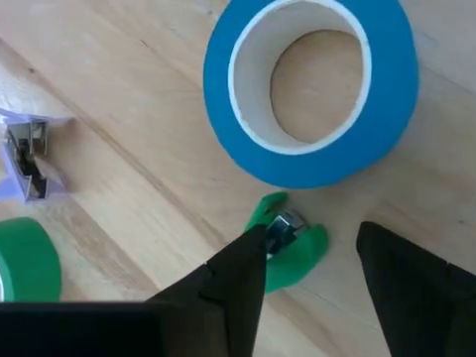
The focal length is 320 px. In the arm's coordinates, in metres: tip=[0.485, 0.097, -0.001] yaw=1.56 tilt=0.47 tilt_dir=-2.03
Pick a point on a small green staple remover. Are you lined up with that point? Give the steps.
Small green staple remover: at (287, 248)
Where the gripper would land: (313, 235)
Offset right in the picture ~ -0.008 m
Offset up in the picture ~ -0.004 m
Picture right, in the arm's axes = (cos(yaw), sin(yaw)) = (cos(1.56), sin(1.56)) = (0.011, 1.000)
Picture up, in the arm's axes = (-sin(yaw), cos(yaw)) = (-1.000, 0.011)
Move = offset right * picture right + offset up * picture up = -0.008 * (0.011, 1.000) + (-0.004) * (-1.000, 0.011) = (0.004, -0.008) m
Goal = tip + move = (0.485, 0.097) + (0.004, -0.008) = (0.489, 0.089) m
Distance to move = sqrt(0.004**2 + (-0.008)**2) = 0.009 m
Lined up (within 0.02 m)? 0.009 < 0.02, so yes
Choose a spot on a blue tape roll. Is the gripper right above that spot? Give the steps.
Blue tape roll: at (311, 89)
Where the gripper would land: (313, 235)
Offset right in the picture ~ -0.003 m
Offset up in the picture ~ 0.049 m
Picture right, in the arm's axes = (cos(yaw), sin(yaw)) = (cos(1.56), sin(1.56)) = (0.011, 1.000)
Picture up, in the arm's axes = (-sin(yaw), cos(yaw)) = (-1.000, 0.011)
Move = offset right * picture right + offset up * picture up = -0.003 * (0.011, 1.000) + 0.049 * (-1.000, 0.011) = (-0.049, -0.002) m
Goal = tip + move = (0.485, 0.097) + (-0.049, -0.002) = (0.436, 0.095) m
Distance to move = sqrt((-0.049)**2 + (-0.002)**2) = 0.049 m
Lined up (within 0.02 m)? 0.049 >= 0.02, so no
